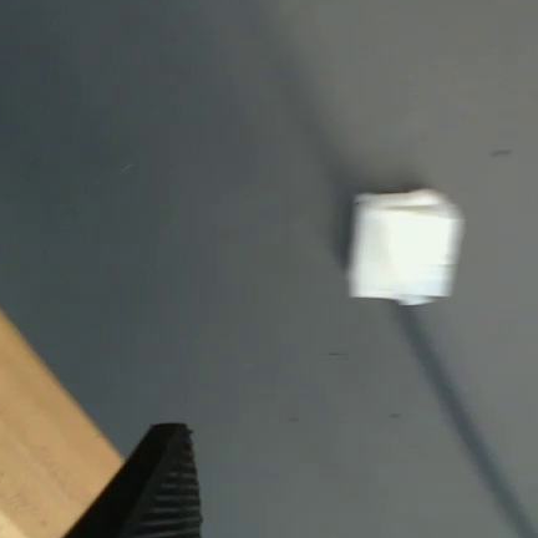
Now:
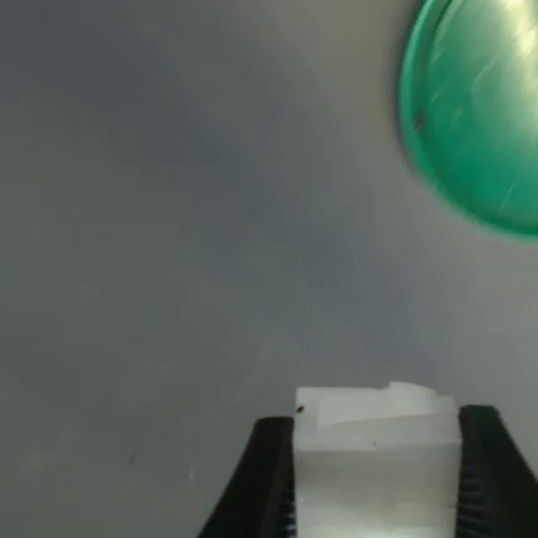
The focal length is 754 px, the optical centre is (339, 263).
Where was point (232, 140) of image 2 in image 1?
out of view
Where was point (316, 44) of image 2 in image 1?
out of view
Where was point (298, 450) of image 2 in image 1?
moved
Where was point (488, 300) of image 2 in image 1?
out of view
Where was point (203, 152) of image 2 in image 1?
out of view
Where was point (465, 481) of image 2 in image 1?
on the gripper
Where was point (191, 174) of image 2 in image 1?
out of view
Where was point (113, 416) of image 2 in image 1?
[506, 88]
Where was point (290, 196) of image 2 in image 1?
out of view
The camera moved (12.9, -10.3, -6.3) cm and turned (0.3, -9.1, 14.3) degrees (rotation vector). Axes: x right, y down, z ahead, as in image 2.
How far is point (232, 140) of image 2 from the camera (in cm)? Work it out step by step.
Same point in image 1: out of view, so can't triangulate
Depth by eye ≈ 20.7 cm
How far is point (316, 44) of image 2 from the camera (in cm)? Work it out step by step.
Same point in image 1: out of view, so can't triangulate
Depth by eye ≈ 19.8 cm
